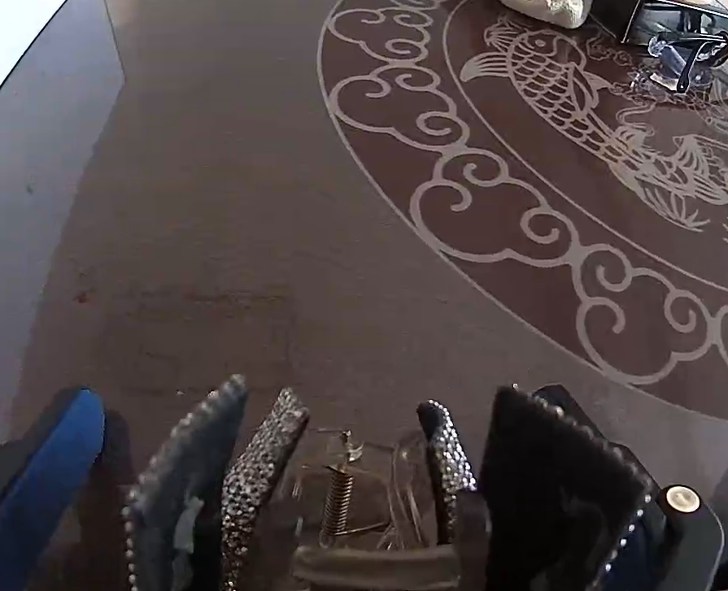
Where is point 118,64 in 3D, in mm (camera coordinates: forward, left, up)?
(187, 108, 102)

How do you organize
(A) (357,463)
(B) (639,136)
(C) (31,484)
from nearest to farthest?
(C) (31,484), (A) (357,463), (B) (639,136)

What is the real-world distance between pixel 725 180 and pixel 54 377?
0.880ft

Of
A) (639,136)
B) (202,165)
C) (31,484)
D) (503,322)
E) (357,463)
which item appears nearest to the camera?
(31,484)

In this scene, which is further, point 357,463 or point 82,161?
point 82,161

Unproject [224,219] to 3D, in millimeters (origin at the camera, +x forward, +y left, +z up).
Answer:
(148, 42, 23)

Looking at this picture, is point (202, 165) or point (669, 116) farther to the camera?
point (669, 116)

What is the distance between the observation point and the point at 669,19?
0.214 metres

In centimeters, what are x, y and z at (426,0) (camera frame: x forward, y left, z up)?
(23.1, -3.7, 15.4)

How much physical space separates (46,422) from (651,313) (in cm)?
16.6

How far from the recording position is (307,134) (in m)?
0.169

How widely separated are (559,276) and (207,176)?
117mm

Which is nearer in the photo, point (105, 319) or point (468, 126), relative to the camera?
point (105, 319)

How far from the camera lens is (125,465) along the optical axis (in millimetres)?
108

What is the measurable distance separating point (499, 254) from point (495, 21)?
15.1 centimetres

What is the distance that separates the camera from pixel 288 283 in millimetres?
139

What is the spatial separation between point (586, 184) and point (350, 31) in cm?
12.6

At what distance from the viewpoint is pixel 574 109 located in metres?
0.192

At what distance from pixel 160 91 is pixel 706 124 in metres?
0.261

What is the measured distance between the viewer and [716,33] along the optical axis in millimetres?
221

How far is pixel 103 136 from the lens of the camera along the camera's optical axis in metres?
0.164

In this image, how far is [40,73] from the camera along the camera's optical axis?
184 millimetres

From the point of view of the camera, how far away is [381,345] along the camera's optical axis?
0.131m
